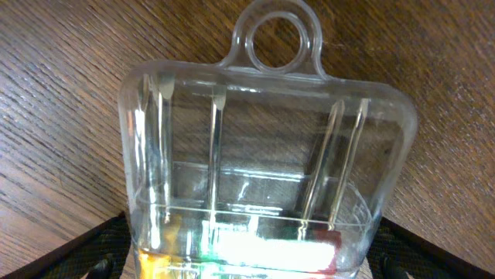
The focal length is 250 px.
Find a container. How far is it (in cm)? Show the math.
Pixel: (267, 147)
Edges: (122, 139), (412, 139)
Apparent size = 412 - 122 = 290 px
True size ≈ 9.4 cm
Distance from the camera = focal length × true size / apparent size = 250 × 9.4 / 290 = 8.1 cm
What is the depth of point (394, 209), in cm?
9.3
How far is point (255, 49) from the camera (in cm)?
7.1
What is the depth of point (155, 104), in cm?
7.3
